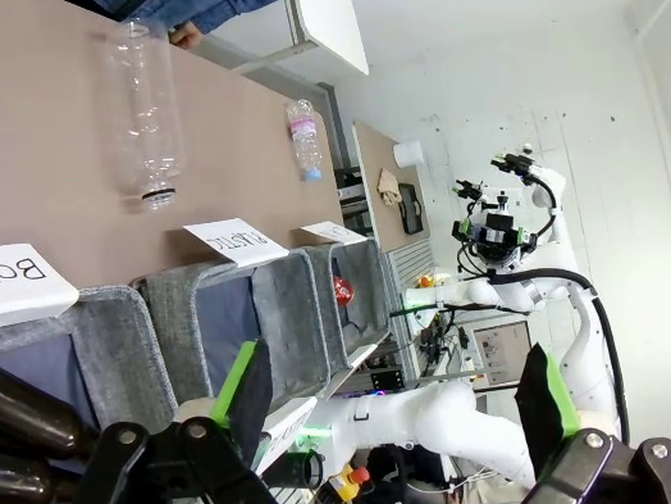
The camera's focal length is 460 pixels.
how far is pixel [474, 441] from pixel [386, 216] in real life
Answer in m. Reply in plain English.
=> It's about 1.382 meters.
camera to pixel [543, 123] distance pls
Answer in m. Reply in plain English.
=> Close to 2.708 meters.
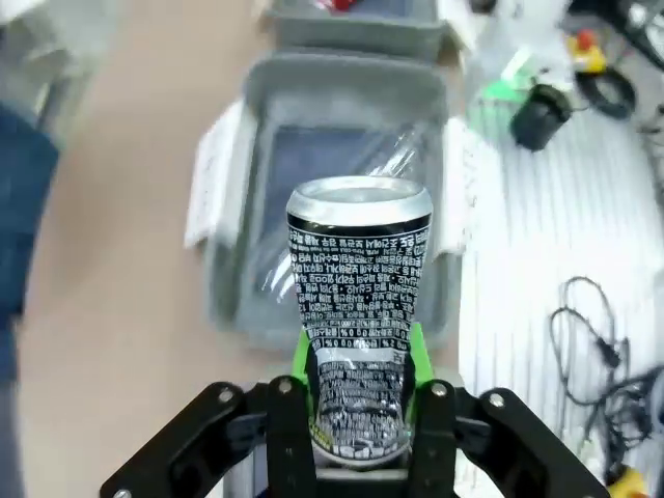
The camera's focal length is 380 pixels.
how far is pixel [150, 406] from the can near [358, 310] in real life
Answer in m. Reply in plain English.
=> It's about 0.391 meters.
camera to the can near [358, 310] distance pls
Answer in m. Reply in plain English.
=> Close to 0.118 meters.
